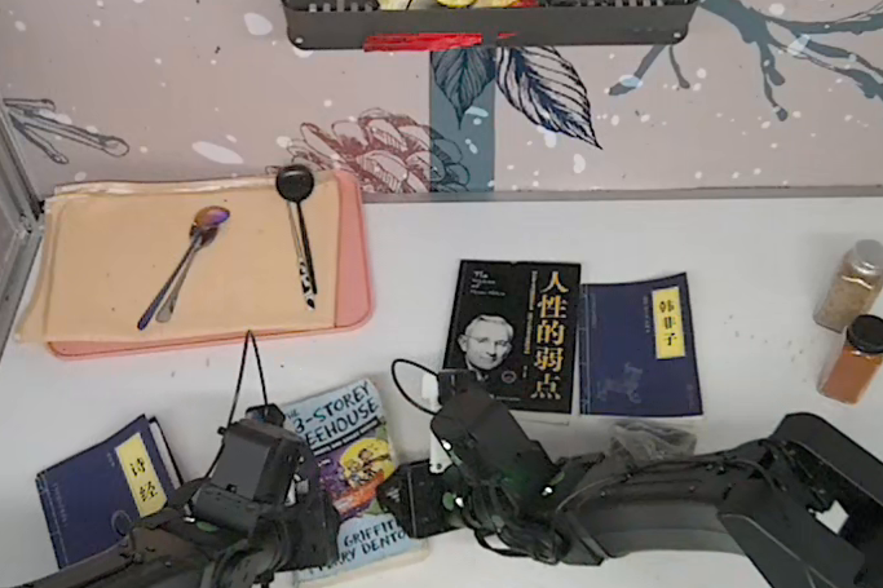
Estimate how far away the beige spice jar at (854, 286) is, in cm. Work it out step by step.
Actual size: about 11.4 cm
Endpoints: (832, 331), (877, 242)
Apparent size = sqrt((877 - 832)^2 + (331 - 242)^2) = 100 px
Focal length: about 940 px
Depth = focal length * actual size / apparent size = 940 * 11.4 / 100 = 107.2 cm
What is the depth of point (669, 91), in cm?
118.6
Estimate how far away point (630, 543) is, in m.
0.663
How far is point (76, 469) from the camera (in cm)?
96.2
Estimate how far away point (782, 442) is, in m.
0.573
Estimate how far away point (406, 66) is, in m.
1.153
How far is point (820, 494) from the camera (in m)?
0.578
